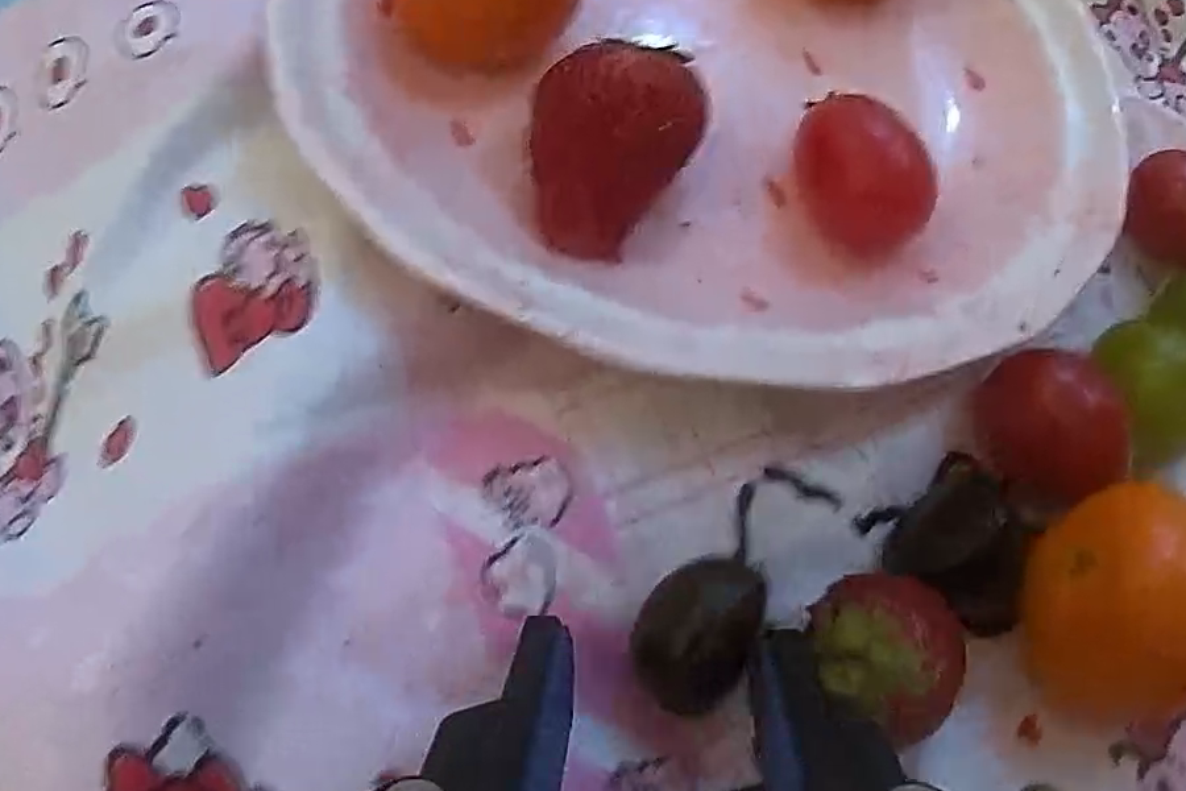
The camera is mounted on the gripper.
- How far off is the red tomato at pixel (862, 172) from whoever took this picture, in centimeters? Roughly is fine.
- Close to 15 cm.
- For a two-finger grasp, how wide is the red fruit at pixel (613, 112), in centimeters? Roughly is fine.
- My estimate is 3 cm.
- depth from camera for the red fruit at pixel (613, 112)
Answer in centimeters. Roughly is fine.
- 14 cm or so.
